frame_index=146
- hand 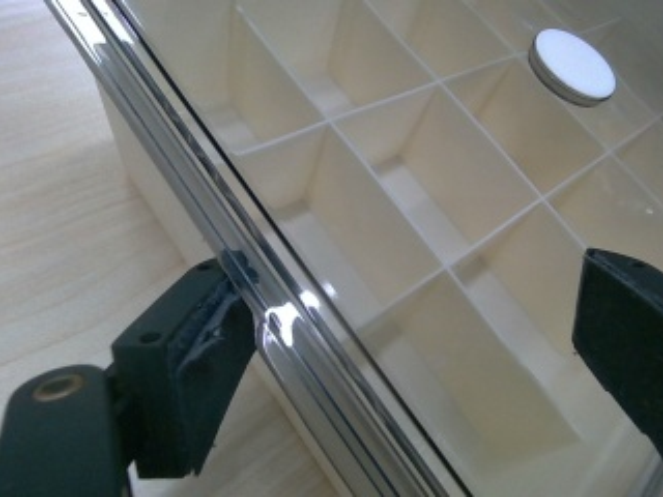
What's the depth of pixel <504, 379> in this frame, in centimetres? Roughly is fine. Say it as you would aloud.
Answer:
Fourteen centimetres.
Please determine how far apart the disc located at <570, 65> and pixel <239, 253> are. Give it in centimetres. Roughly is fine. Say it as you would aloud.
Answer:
Fifteen centimetres.
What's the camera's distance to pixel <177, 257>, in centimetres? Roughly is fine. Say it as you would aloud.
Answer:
Seventeen centimetres.
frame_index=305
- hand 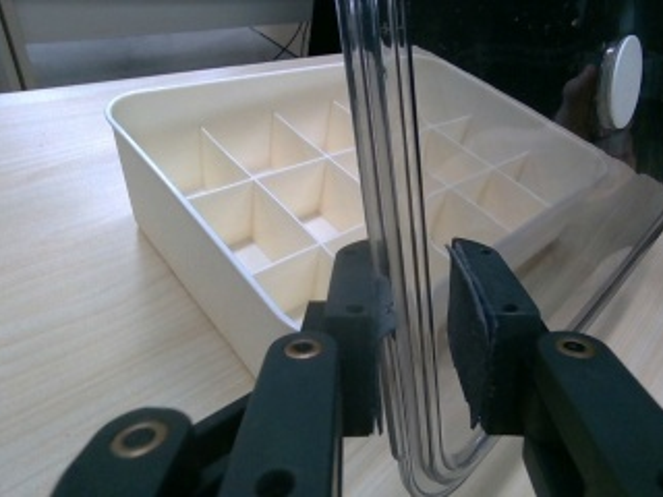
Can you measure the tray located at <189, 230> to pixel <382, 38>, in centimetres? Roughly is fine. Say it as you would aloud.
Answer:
Seventeen centimetres.
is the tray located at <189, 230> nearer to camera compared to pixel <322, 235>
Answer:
Yep.
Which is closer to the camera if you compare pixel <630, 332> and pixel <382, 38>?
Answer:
Pixel <382, 38>.
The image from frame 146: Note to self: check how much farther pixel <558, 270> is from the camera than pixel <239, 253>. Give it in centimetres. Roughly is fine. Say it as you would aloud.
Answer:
Nine centimetres.
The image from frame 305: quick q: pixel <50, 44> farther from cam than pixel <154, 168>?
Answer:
Yep.
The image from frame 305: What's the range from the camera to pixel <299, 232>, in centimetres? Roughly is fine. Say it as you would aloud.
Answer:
Twenty-five centimetres.
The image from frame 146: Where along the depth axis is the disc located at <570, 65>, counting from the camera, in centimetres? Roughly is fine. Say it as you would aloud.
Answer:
Sixteen centimetres.
